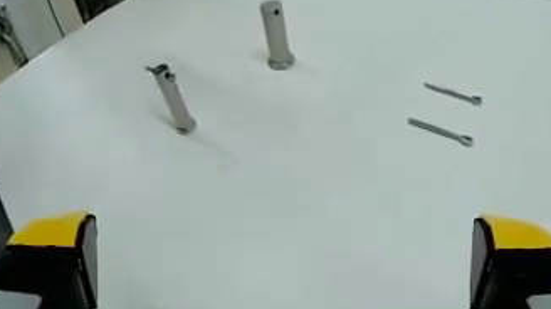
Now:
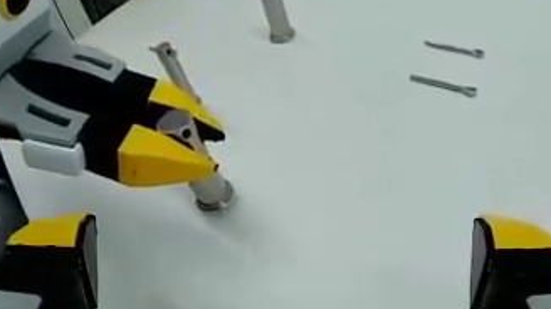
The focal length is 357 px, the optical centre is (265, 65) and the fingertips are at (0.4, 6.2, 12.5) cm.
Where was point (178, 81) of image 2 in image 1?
[176, 107]
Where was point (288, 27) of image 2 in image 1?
[288, 54]
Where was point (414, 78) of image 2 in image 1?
[411, 122]
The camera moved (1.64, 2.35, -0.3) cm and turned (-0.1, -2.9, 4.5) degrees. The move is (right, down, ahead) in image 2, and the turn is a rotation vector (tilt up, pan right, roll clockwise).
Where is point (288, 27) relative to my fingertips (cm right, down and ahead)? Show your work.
In image 1: (288, 54)
Lens distortion: small
Without the rotation = (288, 54) rotated by (0.1, 2.9, -4.5) degrees = (305, 51)
Disparity in y = 51 - 27 = 24 px
Pixels from centre = 51 - 65 = -14 px
Depth = (focal length × move down - pixels from centre × move ahead) / disparity = (357 × 2.35 - (-14) × (-0.3)) / 24 = (838.95 - 4.2) / 24 = 834.75 / 24 = 34.8 cm
Right of the camera = (x - centre x) × depth / focal length = (288 - 265) × 34.8 / 357 = 2.2 cm
Down from the camera = (y - centre y) × depth / focal length = (27 - 65) × 34.8 / 357 = -3.7 cm
From the fingertips = (right, down, depth) - fingertips = (2.2, -3.7, 34.8) - (0.4, 6.2, 12.5) = (1.8, -9.9, 22.3) cm
Between the fingers? no
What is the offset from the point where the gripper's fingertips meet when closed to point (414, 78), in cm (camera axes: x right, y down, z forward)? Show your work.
In image 1: (411, 122)
Lens distortion: too large to triangulate
Depth by eye ≈ 25.3 cm
Right of the camera ≈ 11.2 cm
Down from the camera ≈ 1.0 cm
From the fingertips = (right, down, depth) - fingertips = (11.2, 1.0, 25.3) - (0.4, 6.2, 12.5) = (10.8, -5.2, 12.8) cm
Between the fingers? no
